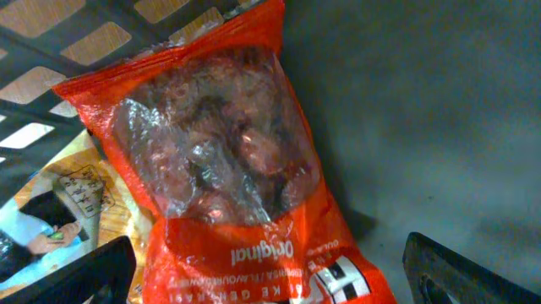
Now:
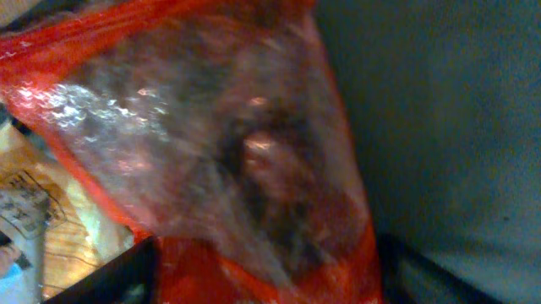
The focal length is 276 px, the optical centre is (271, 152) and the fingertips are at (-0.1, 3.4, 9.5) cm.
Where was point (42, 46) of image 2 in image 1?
[108, 79]
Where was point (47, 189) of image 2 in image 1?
[104, 180]
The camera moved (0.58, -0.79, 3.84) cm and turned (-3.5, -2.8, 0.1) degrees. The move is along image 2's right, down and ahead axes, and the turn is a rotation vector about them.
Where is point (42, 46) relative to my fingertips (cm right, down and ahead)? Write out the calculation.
Same point in image 1: (108, 79)
Lens distortion: small
Corrected for the turn = (108, 79) rotated by (3.5, 2.8, -0.1) degrees = (123, 63)
Shift in x = 123 - 42 = 81 px
Pixels from centre = 123 - 271 = -148 px
Depth = (focal length × move right - pixels from centre × move ahead) / shift = (276 × 0.58 - (-148) × 3.84) / 81 = (160.08 - (-568.32)) / 81 = 728.4 / 81 = 9.0 cm
Right of the camera = (x - centre x) × depth / focal length = (42 - 271) × 9.0 / 276 = -7.5 cm
Down from the camera = (y - centre y) × depth / focal length = (46 - 152) × 9.0 / 276 = -3.5 cm
Offset = (right, down, depth) - fingertips = (-7.5, -3.5, 9.0) - (-0.1, 3.4, 9.5) = (-7.4, -6.9, -0.5) cm
Would the fingertips close on that exact spot? no
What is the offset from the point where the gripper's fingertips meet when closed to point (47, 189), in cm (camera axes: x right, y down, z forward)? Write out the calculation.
Same point in image 1: (104, 180)
Lens distortion: small
Corrected for the turn = (104, 180) rotated by (3.5, 2.8, -0.1) degrees = (123, 163)
Shift in x = 123 - 47 = 76 px
Pixels from centre = 123 - 271 = -148 px
Depth = (focal length × move right - pixels from centre × move ahead) / shift = (276 × 0.58 - (-148) × 3.84) / 76 = (160.08 - (-568.32)) / 76 = 728.4 / 76 = 9.6 cm
Right of the camera = (x - centre x) × depth / focal length = (47 - 271) × 9.6 / 276 = -7.8 cm
Down from the camera = (y - centre y) × depth / focal length = (189 - 152) × 9.6 / 276 = 1.3 cm
Offset = (right, down, depth) - fingertips = (-7.8, 1.3, 9.6) - (-0.1, 3.4, 9.5) = (-7.7, -2.1, 0.1) cm
Would the fingertips close on that exact spot? no
